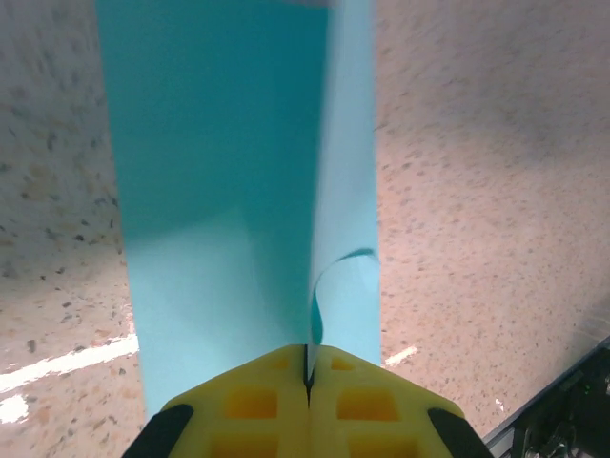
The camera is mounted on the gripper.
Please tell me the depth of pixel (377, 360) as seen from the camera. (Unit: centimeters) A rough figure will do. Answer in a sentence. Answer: From the lens, pixel (377, 360) is about 21 cm away.
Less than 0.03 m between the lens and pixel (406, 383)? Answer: no
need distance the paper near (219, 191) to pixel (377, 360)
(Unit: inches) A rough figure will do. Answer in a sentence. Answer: distance from the paper near (219, 191) to pixel (377, 360) is roughly 5 in
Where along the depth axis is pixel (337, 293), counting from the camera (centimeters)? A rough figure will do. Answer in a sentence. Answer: From the lens, pixel (337, 293) is about 18 cm away.
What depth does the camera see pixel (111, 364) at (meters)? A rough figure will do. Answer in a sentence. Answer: Measured from the camera, pixel (111, 364) is 0.13 m away.
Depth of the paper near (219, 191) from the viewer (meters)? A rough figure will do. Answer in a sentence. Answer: From the lens, the paper near (219, 191) is about 0.14 m away.
